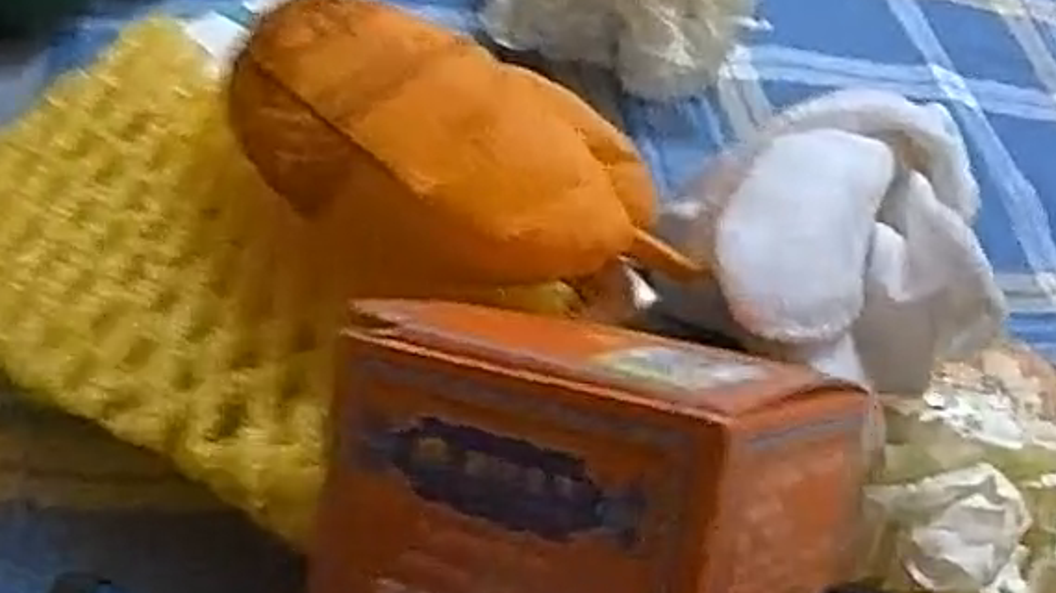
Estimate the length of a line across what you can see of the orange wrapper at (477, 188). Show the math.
Physical size ≈ 5.5 cm
Edge pixels: (233, 66), (623, 261)
Apparent size = √((623 − 233)² + (261 − 66)²) = 436 px
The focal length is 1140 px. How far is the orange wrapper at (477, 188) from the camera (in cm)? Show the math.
Depth = focal length × physical size / apparent size = 1140 × 5.5 / 436 = 14.4 cm
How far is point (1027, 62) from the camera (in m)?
0.294
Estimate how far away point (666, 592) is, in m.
0.096
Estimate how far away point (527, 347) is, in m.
0.109
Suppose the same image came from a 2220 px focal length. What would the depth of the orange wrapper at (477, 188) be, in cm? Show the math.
Depth = focal length × physical size / apparent size = 2220 × 5.5 / 436 = 28.0 cm
